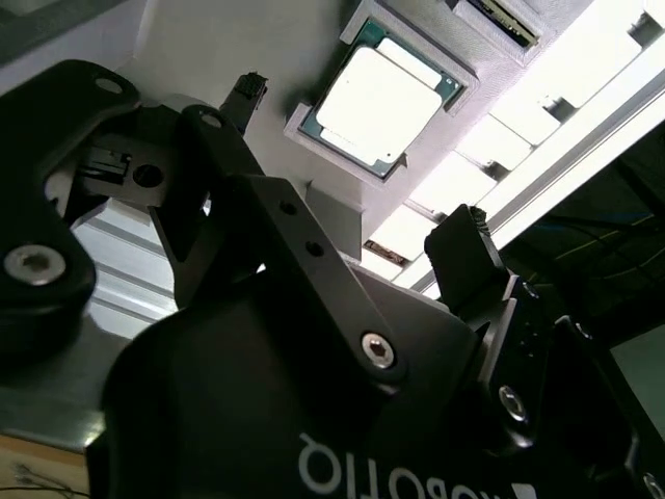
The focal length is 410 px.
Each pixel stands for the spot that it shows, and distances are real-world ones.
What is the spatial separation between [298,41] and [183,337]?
14.6 cm

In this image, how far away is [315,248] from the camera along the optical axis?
0.280 ft

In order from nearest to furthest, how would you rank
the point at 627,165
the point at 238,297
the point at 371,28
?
the point at 238,297 < the point at 371,28 < the point at 627,165

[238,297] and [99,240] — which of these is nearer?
[238,297]

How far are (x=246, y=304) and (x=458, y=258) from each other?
90 mm

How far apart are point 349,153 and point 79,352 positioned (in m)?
0.151

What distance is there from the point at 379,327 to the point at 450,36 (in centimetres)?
14.0

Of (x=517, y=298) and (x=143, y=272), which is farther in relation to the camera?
(x=143, y=272)

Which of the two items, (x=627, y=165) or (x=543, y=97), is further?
(x=627, y=165)

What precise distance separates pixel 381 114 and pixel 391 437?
5.57 inches

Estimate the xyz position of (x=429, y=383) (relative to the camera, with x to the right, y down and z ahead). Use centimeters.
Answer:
(1.9, 2.6, 8.0)

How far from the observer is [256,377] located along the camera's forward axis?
65 mm

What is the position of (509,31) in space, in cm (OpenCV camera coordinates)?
(6.3, -7.5, 14.2)

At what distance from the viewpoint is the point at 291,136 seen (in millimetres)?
188

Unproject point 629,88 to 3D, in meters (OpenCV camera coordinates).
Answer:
(0.133, -0.071, 0.181)

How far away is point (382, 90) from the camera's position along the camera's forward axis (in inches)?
6.71

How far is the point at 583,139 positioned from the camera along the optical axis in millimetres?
198

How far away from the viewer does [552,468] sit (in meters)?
0.081

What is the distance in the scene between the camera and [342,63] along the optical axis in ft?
0.550

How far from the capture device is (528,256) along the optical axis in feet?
4.321

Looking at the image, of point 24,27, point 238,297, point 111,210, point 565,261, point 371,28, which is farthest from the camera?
point 565,261

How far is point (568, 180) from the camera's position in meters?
0.212

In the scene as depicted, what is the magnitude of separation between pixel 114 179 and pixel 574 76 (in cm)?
18.9
